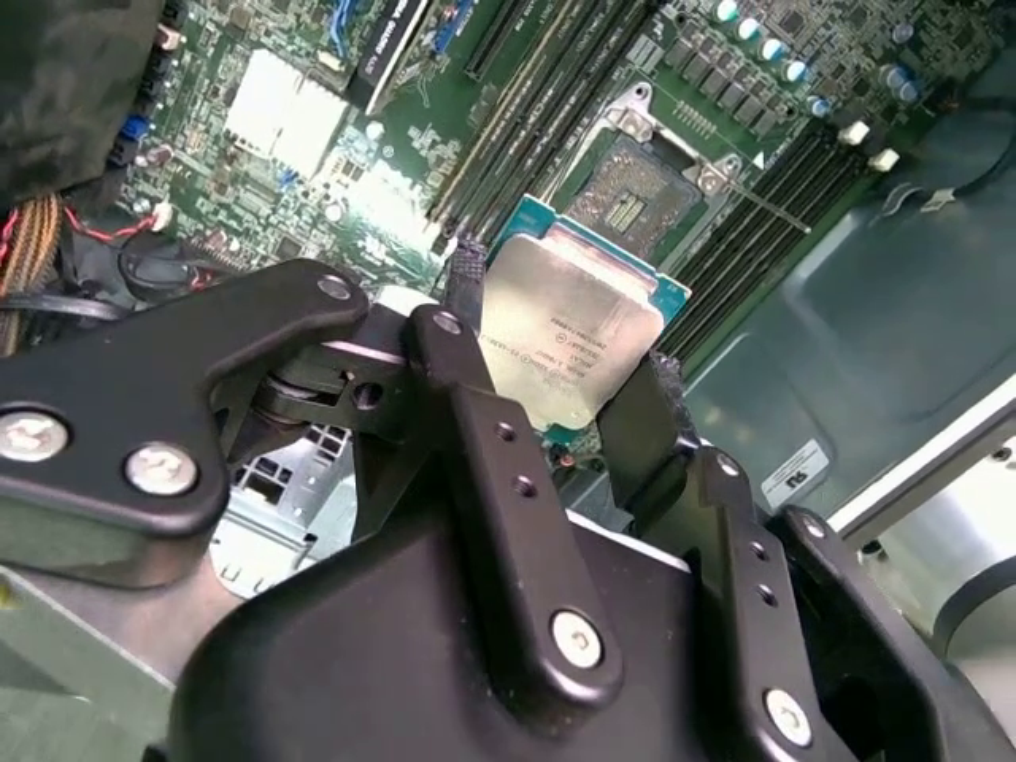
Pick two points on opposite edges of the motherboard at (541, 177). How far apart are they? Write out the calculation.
Physical span ≈ 36.3 cm
Edges: (129, 177), (877, 177)
Span in the image = 877 - 129 = 748 px
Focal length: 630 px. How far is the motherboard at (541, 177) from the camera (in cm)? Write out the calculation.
Distance from the camera = focal length * physical span / span in the image = 630 * 36.3 / 748 = 30.6 cm
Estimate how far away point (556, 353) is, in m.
0.15
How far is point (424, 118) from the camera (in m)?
0.29
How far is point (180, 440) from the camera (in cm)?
6.5
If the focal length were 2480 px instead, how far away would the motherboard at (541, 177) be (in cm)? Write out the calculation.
Distance from the camera = focal length * physical span / span in the image = 2480 * 36.3 / 748 = 120.4 cm
